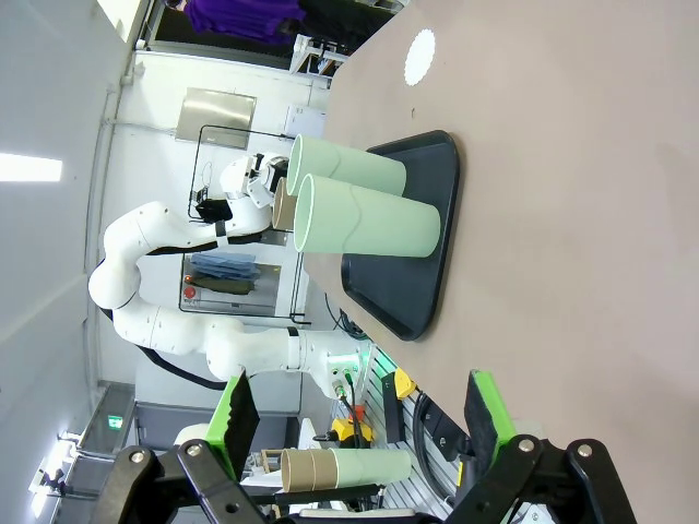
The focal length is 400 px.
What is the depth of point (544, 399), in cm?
27.9
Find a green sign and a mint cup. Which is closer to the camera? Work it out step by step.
Green sign: at (115, 420), depth ≈ 373.4 cm
Mint cup: at (319, 157), depth ≈ 49.0 cm
Compare the depths: 49.0 < 373.4
Closer: mint cup
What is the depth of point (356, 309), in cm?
67.4
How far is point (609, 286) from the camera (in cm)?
23.5
